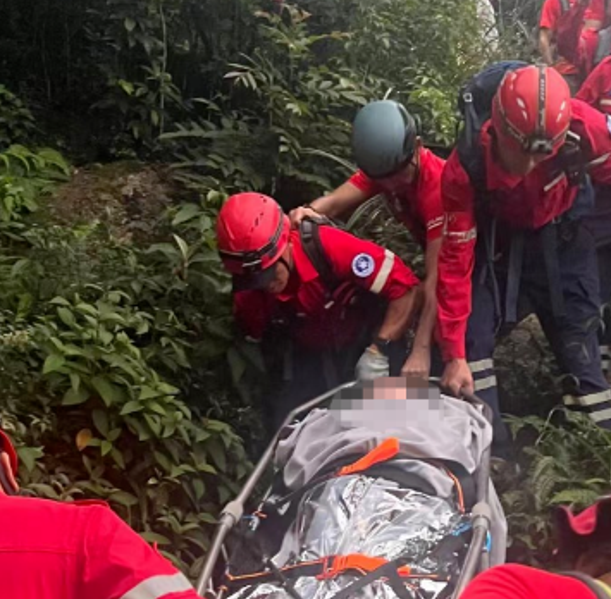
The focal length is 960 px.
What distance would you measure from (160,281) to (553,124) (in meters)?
2.46

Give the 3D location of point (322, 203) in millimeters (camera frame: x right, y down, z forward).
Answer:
(93, -520, 5250)

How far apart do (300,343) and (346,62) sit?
11.7 ft

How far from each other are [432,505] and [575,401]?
1862 millimetres

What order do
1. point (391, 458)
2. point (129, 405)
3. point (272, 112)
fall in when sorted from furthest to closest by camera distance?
point (272, 112) → point (129, 405) → point (391, 458)

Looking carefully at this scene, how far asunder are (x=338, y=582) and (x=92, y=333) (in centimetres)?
221

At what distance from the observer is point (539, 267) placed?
4993 mm

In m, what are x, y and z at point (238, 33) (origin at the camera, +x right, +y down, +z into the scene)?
(-0.57, -2.24, 8.10)

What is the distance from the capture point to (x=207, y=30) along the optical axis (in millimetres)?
8029

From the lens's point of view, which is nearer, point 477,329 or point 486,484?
point 486,484

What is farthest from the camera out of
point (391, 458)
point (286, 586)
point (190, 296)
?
point (190, 296)

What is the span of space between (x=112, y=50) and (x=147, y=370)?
408 cm

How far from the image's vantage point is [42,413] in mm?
4742

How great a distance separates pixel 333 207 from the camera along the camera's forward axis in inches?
207

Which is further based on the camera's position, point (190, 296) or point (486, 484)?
point (190, 296)

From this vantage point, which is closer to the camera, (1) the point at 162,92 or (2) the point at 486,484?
(2) the point at 486,484

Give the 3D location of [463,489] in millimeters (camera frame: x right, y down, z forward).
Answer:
(611, 736, 3726)

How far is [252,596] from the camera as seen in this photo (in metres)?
3.10

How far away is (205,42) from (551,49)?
2819 millimetres

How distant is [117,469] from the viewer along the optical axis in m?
4.75

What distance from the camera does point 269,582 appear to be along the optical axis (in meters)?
3.19

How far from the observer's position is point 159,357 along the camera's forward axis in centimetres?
527

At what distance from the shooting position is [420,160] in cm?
500
